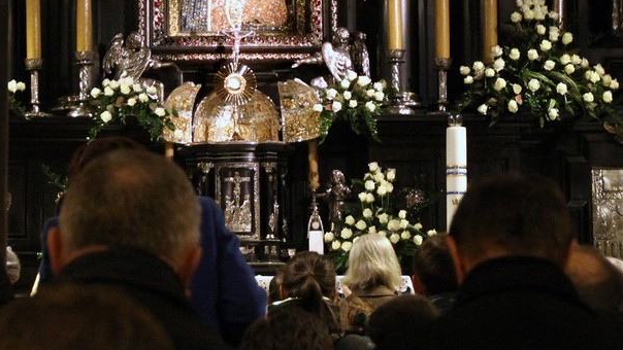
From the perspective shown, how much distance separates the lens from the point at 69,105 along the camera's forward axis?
11.2m

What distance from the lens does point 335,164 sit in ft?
37.5

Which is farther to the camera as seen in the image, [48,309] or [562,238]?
[562,238]

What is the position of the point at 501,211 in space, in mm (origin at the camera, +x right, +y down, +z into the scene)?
(364, 70, 2780)

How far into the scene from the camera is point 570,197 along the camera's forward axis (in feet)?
37.4

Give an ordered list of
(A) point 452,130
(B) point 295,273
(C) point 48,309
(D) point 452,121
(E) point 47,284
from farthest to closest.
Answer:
(D) point 452,121, (A) point 452,130, (B) point 295,273, (E) point 47,284, (C) point 48,309

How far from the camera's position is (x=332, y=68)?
11.1 m

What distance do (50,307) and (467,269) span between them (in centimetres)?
135

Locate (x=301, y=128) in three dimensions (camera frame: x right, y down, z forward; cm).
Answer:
(-7, -35, 1090)

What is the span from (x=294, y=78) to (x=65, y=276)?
347 inches

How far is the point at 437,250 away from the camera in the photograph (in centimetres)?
497

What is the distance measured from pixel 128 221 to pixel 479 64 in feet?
27.4

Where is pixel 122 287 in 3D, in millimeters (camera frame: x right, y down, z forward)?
(-331, 197, 2527)

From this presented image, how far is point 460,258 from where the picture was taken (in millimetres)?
2831

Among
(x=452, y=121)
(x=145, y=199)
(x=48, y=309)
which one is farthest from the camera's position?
(x=452, y=121)

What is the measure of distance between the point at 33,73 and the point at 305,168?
7.42ft

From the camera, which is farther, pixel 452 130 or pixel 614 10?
pixel 614 10

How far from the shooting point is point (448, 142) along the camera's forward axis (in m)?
7.51

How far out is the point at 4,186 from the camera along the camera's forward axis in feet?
15.7

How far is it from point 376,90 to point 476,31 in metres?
1.43

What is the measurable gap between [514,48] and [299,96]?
1.67m

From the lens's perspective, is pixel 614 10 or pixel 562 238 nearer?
pixel 562 238

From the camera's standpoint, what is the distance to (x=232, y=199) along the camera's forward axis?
1074 centimetres
